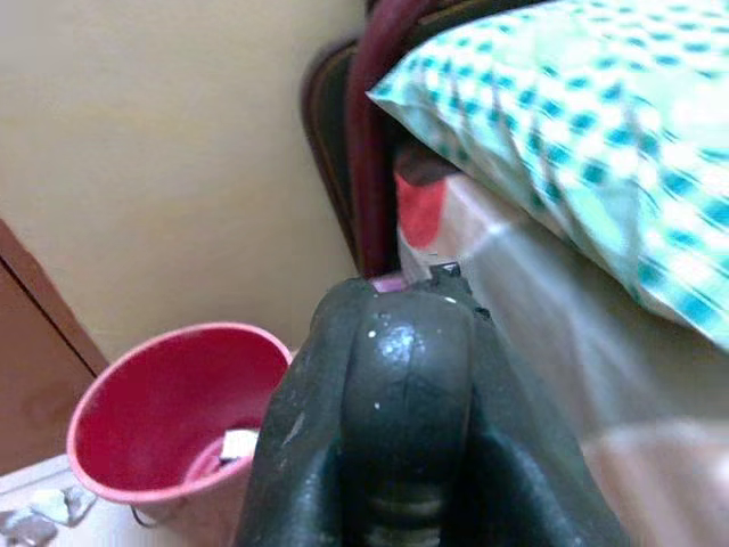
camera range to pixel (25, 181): 59.1 centimetres.
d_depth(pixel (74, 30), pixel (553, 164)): 19.8 centimetres.
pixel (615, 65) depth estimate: 33.5 centimetres.
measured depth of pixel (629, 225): 27.5 centimetres.
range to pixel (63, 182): 60.6 centimetres.
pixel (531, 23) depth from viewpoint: 41.3 centimetres.
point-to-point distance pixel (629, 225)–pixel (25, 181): 67.0 centimetres.
